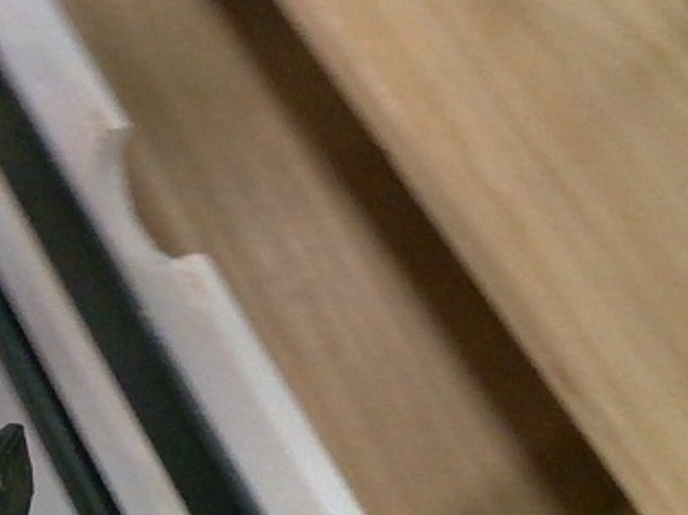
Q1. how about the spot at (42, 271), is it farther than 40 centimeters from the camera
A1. No

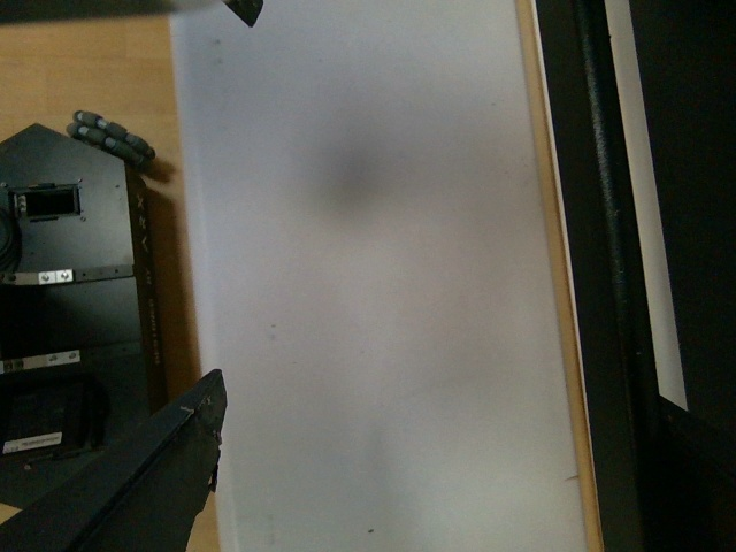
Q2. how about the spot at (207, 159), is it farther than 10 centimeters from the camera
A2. Yes

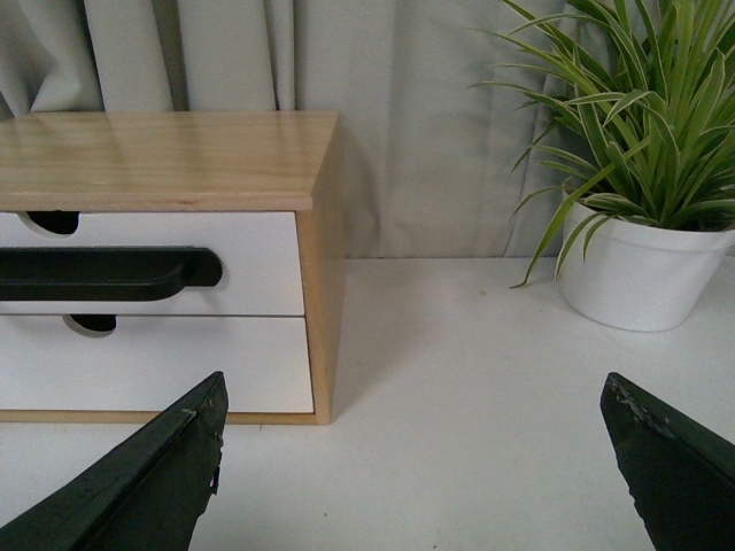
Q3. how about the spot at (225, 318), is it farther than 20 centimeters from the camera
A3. Yes

